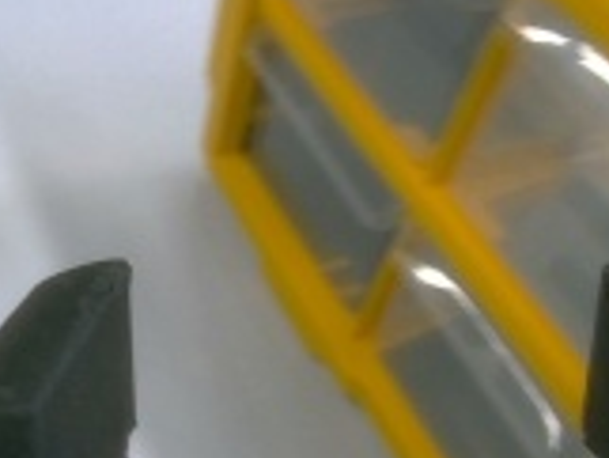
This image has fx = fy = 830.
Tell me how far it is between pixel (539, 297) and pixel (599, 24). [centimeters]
About 8.8 centimeters
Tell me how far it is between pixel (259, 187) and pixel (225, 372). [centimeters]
About 9.6 centimeters
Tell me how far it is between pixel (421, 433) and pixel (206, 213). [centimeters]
About 15.8 centimeters
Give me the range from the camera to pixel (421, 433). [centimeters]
About 33.2 centimeters
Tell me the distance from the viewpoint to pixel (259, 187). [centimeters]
About 40.4 centimeters
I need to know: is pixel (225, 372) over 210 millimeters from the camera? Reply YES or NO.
YES
